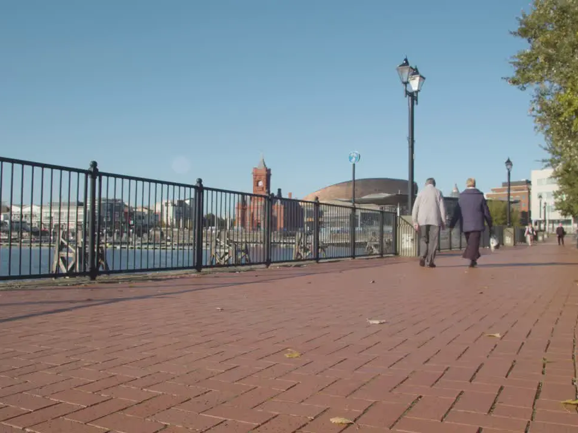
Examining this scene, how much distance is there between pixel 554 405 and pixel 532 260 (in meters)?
13.8

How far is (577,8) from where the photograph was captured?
17.2 metres

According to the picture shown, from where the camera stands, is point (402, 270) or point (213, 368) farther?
point (402, 270)

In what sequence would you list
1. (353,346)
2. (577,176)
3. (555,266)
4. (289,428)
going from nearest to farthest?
(289,428)
(353,346)
(555,266)
(577,176)

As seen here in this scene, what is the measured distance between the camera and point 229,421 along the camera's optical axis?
2.48 metres

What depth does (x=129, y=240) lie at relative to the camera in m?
8.92

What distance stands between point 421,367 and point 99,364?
184 centimetres

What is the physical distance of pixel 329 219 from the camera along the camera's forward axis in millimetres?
14712

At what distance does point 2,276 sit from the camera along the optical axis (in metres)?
7.05

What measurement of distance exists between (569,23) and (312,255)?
428 inches

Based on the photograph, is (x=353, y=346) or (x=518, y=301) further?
(x=518, y=301)

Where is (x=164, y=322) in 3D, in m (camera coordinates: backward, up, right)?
(-4.97, -0.88, -1.03)

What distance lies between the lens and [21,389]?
2.95 metres

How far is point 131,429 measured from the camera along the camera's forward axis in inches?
93.8

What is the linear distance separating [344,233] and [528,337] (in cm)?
1123

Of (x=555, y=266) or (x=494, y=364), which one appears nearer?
(x=494, y=364)

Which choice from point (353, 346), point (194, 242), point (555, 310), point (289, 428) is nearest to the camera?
point (289, 428)

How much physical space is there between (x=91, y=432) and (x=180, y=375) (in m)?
0.88

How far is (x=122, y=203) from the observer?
28.8 feet

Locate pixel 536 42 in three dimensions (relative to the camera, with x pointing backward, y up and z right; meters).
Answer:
(-18.97, 5.57, 7.94)

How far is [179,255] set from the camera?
32.3 ft

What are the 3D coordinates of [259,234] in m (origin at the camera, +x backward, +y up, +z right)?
(-11.90, -0.35, -0.58)

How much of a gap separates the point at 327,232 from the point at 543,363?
1125 cm
